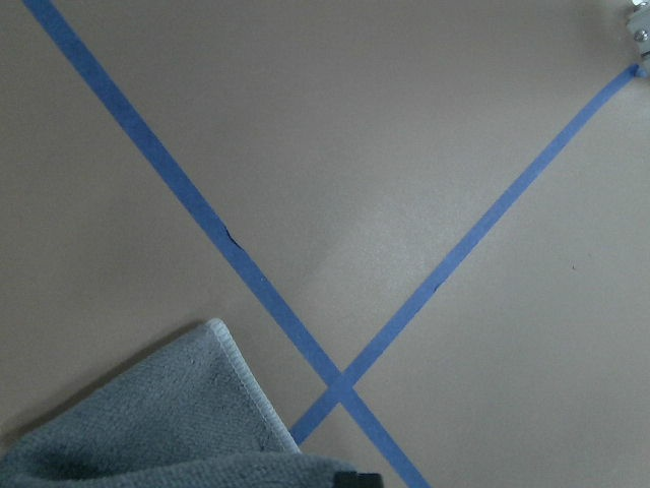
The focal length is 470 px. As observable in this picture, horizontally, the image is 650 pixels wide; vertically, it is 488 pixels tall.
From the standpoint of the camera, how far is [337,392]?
250 mm

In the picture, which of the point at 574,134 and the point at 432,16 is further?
the point at 574,134

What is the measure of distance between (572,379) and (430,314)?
12.8 cm

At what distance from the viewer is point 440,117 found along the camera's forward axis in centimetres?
29.5

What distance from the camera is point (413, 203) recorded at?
11.06 inches

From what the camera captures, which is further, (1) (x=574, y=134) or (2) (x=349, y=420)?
(1) (x=574, y=134)

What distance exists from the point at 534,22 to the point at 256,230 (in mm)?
260

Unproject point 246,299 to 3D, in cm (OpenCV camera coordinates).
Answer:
(-3.9, 2.6, 23.4)

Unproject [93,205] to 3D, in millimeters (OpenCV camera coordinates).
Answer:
(-102, -18, 209)

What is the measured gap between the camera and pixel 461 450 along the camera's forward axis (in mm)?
281

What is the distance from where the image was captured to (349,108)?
0.879 ft

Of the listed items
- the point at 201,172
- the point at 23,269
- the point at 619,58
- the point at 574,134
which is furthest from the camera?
the point at 619,58

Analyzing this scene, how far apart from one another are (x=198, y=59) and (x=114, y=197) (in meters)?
0.081

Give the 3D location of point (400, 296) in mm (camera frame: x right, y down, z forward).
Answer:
(44, 29, 272)

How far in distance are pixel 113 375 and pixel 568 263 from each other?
0.296 metres

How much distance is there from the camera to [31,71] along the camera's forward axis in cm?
20.3

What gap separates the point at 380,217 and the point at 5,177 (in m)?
0.181

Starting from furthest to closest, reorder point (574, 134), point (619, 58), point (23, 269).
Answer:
1. point (619, 58)
2. point (574, 134)
3. point (23, 269)

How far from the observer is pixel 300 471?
17.2cm

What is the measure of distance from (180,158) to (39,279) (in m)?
0.081

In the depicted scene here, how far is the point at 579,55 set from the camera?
0.356m

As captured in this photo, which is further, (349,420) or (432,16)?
(432,16)

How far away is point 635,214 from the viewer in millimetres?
368
